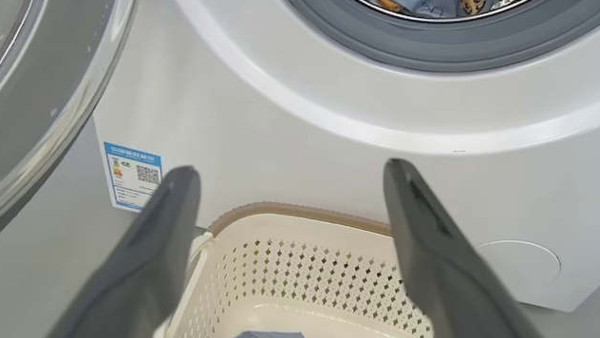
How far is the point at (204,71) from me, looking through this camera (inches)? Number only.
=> 16
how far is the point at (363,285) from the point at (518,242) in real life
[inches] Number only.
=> 7
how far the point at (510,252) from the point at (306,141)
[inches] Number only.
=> 10
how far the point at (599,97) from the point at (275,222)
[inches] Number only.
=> 12
